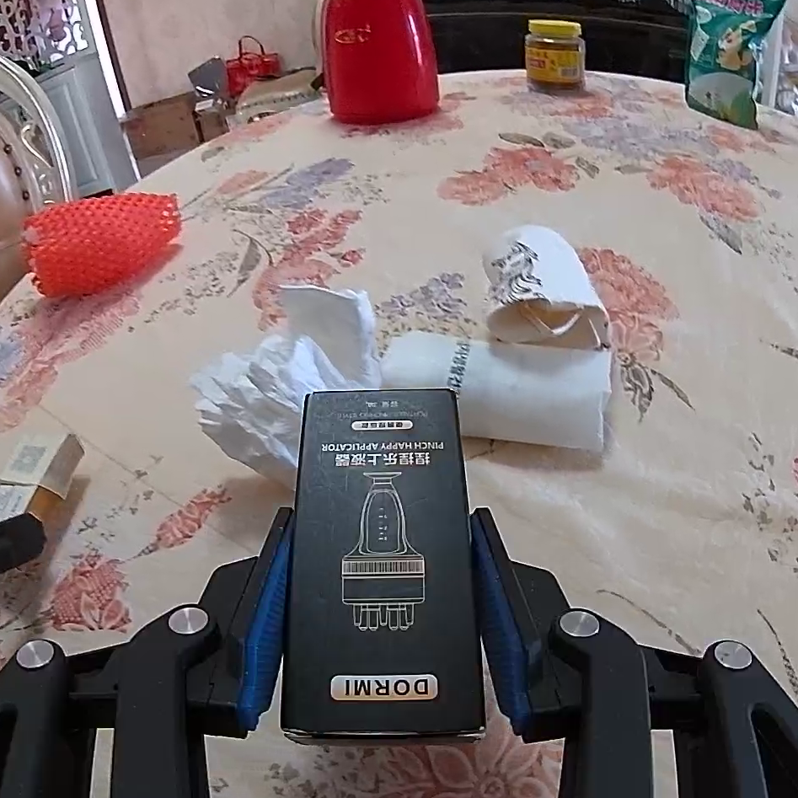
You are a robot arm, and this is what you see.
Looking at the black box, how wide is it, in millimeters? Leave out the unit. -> 37
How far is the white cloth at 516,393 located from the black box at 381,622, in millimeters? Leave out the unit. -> 119
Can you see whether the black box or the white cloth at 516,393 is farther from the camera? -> white cloth
